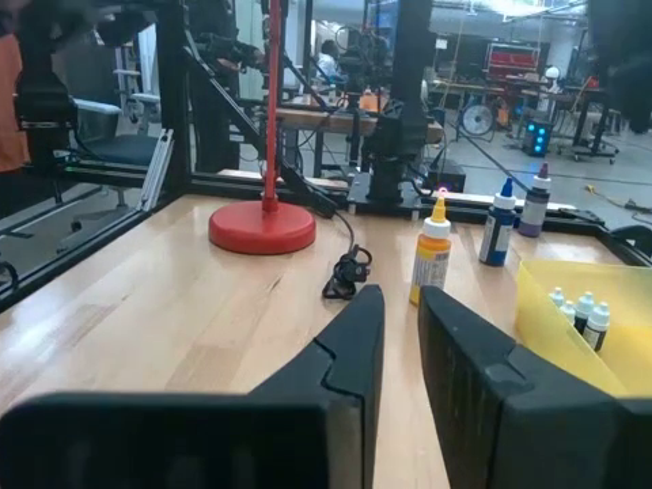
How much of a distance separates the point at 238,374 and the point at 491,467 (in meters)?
0.33

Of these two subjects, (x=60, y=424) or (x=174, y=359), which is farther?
(x=174, y=359)

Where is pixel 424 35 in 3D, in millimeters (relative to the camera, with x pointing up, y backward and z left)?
(314, -650, -149)

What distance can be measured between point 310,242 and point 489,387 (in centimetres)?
57.2

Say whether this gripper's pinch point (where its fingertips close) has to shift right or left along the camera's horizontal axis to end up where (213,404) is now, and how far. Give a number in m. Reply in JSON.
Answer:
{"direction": "left", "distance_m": 0.028}

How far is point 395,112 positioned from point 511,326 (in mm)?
391

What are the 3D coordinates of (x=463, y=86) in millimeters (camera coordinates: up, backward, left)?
(1359, -3689, -1187)

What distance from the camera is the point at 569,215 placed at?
0.77 meters

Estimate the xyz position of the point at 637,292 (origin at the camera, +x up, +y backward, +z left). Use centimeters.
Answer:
(-5.2, -44.7, -33.7)

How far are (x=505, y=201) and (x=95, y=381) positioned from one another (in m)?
0.49

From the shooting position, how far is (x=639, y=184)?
136.43 inches

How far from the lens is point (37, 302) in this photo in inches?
18.00

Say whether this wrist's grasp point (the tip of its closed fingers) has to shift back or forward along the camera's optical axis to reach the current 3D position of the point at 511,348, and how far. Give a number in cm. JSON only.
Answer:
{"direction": "back", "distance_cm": 3.6}

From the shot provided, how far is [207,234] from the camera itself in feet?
2.13

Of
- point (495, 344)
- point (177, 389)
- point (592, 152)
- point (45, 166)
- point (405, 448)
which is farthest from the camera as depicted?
point (592, 152)

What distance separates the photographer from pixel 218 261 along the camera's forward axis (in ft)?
1.86

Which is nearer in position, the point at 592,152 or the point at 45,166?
the point at 45,166

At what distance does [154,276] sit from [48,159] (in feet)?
1.15

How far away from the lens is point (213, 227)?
1.995 feet

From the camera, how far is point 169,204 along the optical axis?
0.76 metres

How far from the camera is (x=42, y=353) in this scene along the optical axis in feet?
1.25

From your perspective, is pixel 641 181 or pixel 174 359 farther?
pixel 641 181

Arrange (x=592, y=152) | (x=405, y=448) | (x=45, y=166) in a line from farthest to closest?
(x=592, y=152) > (x=45, y=166) > (x=405, y=448)

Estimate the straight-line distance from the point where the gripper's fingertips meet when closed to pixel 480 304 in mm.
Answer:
420

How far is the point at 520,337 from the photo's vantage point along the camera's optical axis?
0.43 meters

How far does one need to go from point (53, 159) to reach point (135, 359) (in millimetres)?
505

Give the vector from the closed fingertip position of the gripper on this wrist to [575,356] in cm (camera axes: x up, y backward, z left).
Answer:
(-7.1, -23.1, -18.2)
